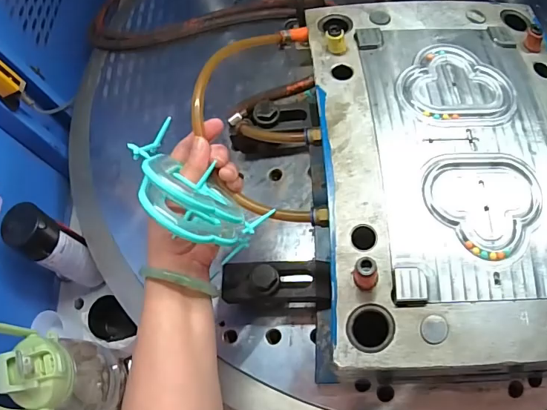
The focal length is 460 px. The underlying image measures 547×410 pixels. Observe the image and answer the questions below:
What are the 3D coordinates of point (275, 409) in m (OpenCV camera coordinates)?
(0.008, 0.216, 0.453)

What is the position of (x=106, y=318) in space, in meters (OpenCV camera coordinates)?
(-0.243, 0.165, 0.620)

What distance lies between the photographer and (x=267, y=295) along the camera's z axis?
457mm

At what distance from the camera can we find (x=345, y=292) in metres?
0.323

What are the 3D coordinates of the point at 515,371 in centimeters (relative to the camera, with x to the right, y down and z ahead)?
(27.2, 16.0, 42.1)

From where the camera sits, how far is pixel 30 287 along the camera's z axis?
0.637 meters

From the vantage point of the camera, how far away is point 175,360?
14.03 inches

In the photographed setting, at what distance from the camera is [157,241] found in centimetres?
39.8

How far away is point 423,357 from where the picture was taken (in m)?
0.292

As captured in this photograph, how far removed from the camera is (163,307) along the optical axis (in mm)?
379

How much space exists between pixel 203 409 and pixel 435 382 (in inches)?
9.84

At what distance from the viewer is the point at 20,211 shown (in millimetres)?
518

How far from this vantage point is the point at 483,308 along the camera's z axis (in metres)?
0.299
